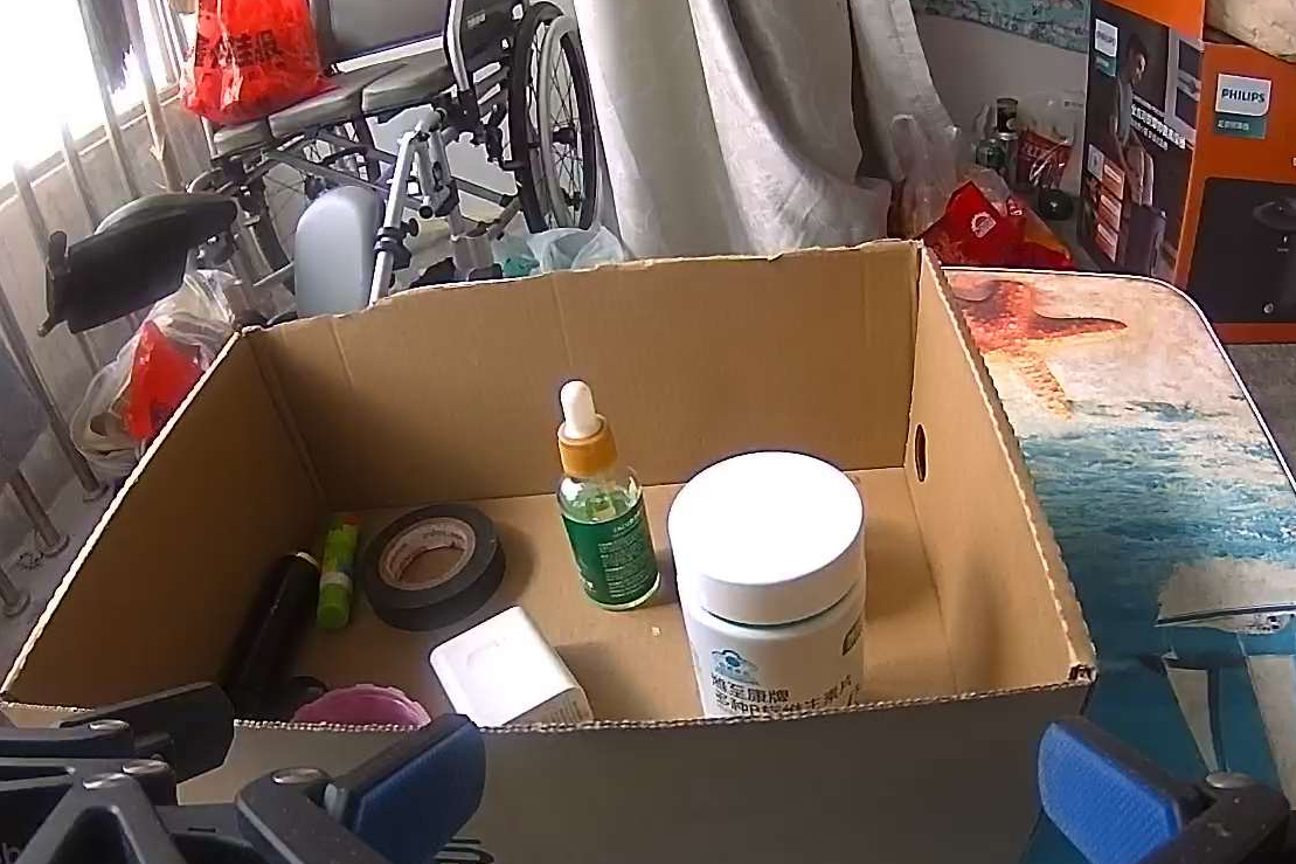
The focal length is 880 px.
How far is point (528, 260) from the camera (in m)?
1.397
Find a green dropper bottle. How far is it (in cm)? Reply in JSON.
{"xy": [608, 519], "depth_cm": 33.1}
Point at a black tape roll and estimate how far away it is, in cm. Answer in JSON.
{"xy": [432, 566], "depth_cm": 38.0}
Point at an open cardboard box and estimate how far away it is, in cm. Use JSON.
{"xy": [993, 507], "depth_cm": 25.3}
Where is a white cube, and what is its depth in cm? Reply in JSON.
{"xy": [508, 683], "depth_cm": 30.1}
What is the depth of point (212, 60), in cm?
103.7
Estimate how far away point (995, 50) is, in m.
1.699
